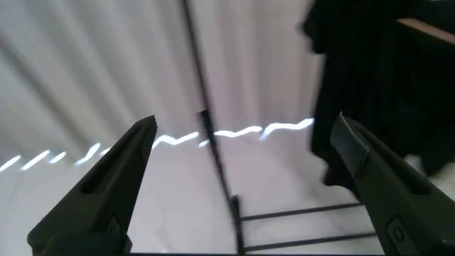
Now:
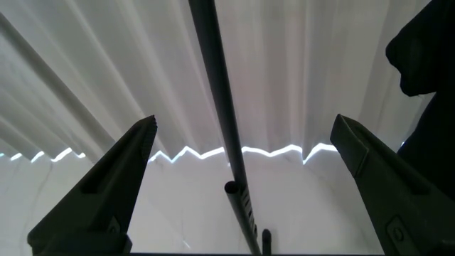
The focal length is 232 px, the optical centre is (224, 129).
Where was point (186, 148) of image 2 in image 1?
[163, 136]
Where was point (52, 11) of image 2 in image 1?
[41, 13]
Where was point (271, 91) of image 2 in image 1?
[231, 77]
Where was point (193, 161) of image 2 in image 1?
[169, 147]
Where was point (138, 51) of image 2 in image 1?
[118, 47]
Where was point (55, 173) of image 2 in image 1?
[33, 173]
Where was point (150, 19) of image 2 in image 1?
[128, 19]
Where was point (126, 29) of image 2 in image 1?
[107, 28]
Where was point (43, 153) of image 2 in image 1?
[19, 157]
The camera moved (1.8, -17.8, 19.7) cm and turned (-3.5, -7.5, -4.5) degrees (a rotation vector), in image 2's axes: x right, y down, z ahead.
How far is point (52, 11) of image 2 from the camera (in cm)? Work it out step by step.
Match in image 1: (41, 13)
Lens distortion: small
Corrected for the turn = (41, 13) rotated by (3.5, 7.5, 4.5) degrees = (90, -7)
Shift in x = 90 - 52 = 38 px
Pixels from centre = 90 - 224 = -134 px
Depth = (focal length * move right - pixels from centre * move ahead) / shift = (232 * 1.8 - (-134) * 19.7) / 38 = (417.6 - (-2639.8)) / 38 = 3057.4 / 38 = 80.5 cm
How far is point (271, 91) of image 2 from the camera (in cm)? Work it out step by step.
Match in image 1: (231, 77)
Lens distortion: small
Corrected for the turn = (231, 77) rotated by (3.5, 7.5, 4.5) degrees = (267, 63)
Shift in y = 63 - 91 = -28 px
Pixels from centre = 63 - 129 = -66 px
Depth = (focal length * move down - pixels from centre * move ahead) / shift = (232 * (-17.8) - (-66) * 19.7) / (-28) = (-4129.6 - (-1300.2)) / (-28) = -2829.4 / (-28) = 101.0 cm
